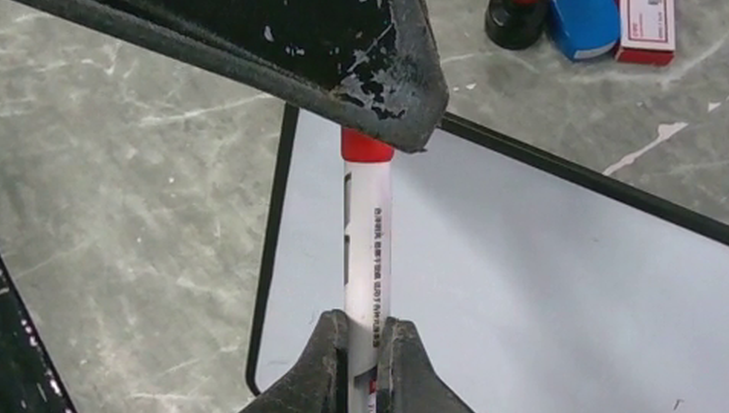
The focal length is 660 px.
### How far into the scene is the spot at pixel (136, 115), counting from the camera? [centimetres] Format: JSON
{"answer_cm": 46.2}

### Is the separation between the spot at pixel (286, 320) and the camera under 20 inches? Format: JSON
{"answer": true}

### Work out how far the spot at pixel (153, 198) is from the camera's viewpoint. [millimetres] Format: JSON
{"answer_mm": 443}

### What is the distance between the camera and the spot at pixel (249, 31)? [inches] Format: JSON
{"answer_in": 4.1}

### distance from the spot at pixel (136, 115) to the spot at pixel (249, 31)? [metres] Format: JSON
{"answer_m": 0.383}

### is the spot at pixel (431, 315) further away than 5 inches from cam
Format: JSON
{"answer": true}

